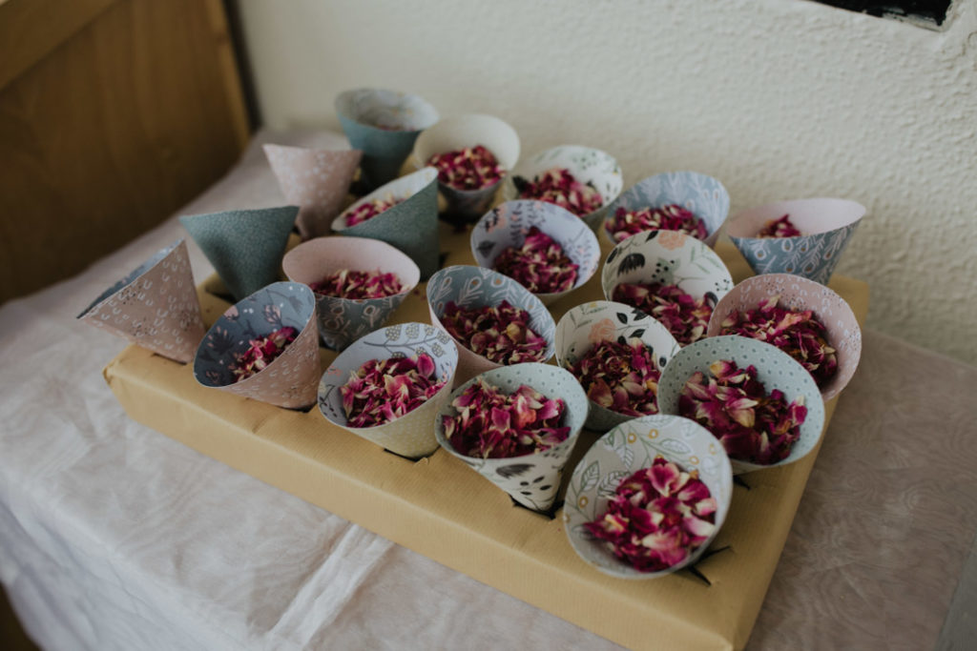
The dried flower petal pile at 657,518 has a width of 51 mm.
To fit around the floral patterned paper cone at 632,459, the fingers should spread 72 mm.
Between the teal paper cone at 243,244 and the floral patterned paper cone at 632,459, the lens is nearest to the floral patterned paper cone.
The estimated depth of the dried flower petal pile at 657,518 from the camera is 435 mm.
